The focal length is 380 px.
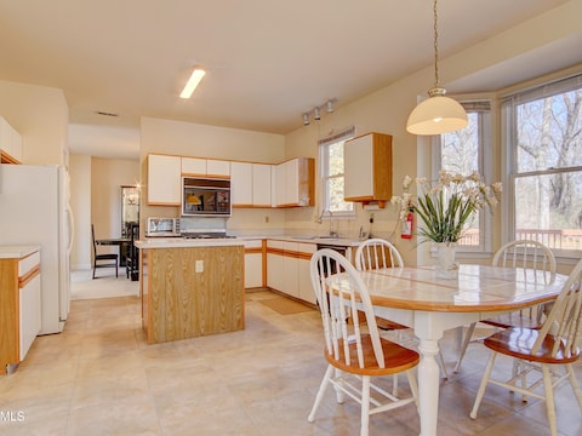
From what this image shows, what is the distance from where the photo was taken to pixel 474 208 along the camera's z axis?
2.08 m

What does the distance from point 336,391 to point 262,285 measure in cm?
355

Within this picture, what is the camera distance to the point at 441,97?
219cm

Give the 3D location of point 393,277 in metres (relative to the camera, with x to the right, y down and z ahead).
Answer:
(0.62, 0.36, 2.25)

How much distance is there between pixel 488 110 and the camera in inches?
144

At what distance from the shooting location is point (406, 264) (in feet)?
13.0

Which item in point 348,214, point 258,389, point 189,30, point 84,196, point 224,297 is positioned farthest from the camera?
point 84,196

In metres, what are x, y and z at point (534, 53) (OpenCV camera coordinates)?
(1.87, -1.26, 2.83)

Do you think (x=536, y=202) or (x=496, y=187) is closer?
(x=496, y=187)

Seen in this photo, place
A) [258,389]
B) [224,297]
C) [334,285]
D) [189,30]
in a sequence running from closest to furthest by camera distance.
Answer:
[334,285] → [258,389] → [189,30] → [224,297]

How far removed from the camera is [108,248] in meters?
8.96

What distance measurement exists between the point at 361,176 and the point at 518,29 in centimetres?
191

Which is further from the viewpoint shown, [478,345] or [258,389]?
[478,345]

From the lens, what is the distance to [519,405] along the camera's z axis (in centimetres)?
216

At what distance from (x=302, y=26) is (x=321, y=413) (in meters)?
2.74

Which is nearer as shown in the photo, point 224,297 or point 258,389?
point 258,389

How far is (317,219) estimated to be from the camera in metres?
5.57

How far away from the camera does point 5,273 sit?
9.05 ft

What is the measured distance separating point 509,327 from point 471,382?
0.51 metres

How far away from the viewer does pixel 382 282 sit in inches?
82.2

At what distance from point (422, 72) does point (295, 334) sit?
112 inches

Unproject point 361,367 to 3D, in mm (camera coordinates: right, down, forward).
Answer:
(324, 679, 1710)

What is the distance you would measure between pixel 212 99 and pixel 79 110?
1.95 metres
